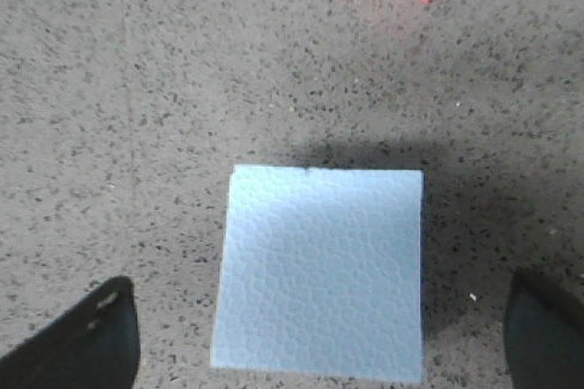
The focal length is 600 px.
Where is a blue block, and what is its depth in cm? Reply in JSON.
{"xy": [318, 297], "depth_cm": 17.4}
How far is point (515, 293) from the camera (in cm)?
11.1
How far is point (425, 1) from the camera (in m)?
0.259
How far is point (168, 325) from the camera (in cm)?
23.4
